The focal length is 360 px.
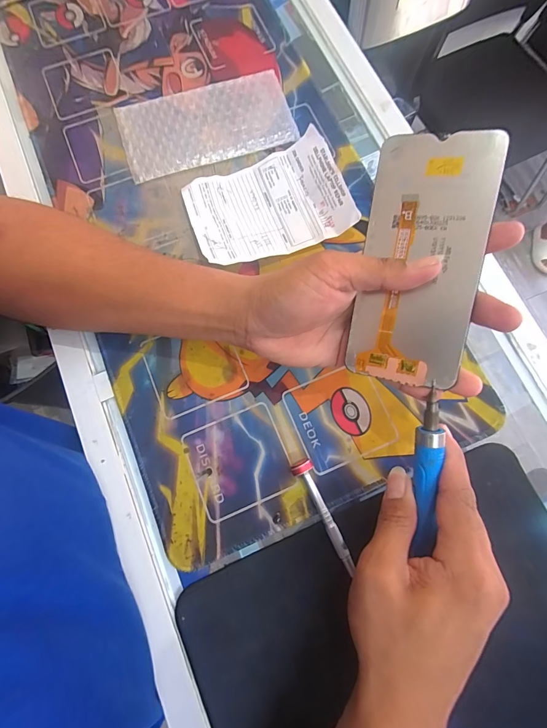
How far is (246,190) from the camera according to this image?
0.35 meters

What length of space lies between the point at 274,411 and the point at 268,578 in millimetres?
128

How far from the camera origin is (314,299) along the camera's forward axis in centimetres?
22.2

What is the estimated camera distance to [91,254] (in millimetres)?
262

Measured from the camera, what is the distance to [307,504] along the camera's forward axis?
0.29 meters

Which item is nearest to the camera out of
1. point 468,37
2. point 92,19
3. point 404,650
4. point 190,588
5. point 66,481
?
point 404,650

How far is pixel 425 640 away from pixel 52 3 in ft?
2.25

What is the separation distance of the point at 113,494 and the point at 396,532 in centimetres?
21.7

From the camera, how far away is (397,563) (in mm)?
208

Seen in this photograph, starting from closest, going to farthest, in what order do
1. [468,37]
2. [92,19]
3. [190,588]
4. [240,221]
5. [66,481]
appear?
[66,481], [190,588], [240,221], [92,19], [468,37]

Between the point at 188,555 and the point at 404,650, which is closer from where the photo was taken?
the point at 404,650

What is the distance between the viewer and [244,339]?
0.26 m

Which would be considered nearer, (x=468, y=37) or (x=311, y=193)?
(x=311, y=193)

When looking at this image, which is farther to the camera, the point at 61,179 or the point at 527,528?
the point at 61,179

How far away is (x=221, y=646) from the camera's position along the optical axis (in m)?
0.26

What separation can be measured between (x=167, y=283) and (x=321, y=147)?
0.20 m

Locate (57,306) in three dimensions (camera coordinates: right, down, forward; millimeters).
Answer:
(-166, -44, 275)

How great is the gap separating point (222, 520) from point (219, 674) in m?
0.10

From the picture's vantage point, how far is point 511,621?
0.27 meters

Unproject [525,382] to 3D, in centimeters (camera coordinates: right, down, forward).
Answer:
(22.9, 1.6, 32.5)

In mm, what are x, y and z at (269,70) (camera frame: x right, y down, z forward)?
(-4, -312, 379)

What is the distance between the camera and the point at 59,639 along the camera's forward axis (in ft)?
0.58

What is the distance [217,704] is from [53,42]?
650mm
